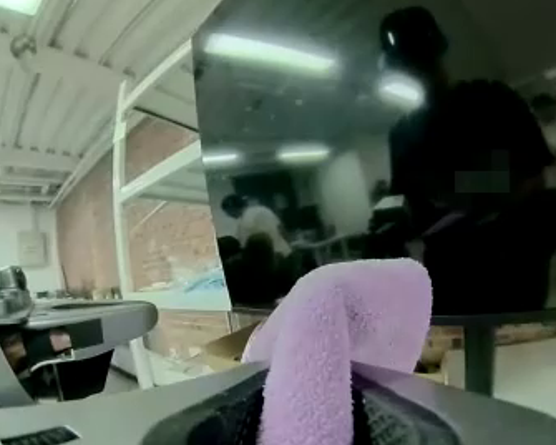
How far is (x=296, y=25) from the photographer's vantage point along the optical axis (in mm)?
371

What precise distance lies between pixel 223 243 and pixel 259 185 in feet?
0.605

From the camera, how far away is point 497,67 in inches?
7.30

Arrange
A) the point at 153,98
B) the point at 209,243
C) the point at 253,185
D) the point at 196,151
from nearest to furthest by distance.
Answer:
the point at 253,185, the point at 196,151, the point at 153,98, the point at 209,243

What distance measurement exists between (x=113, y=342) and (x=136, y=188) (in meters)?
0.948

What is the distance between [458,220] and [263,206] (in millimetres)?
328

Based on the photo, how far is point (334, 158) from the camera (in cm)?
35.1

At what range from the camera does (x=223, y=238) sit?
1.890ft

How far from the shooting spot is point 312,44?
35.3cm

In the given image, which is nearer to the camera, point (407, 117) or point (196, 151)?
point (407, 117)

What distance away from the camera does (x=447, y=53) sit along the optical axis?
0.727ft

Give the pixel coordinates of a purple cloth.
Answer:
(327,366)

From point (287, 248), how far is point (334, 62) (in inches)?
12.11

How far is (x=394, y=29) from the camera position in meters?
0.260

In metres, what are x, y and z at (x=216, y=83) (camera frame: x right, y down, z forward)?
(-0.148, -0.322, 0.546)

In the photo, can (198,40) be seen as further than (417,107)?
Yes

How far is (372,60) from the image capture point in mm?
289

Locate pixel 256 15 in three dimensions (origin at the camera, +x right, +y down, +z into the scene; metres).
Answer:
(-0.054, -0.423, 0.438)
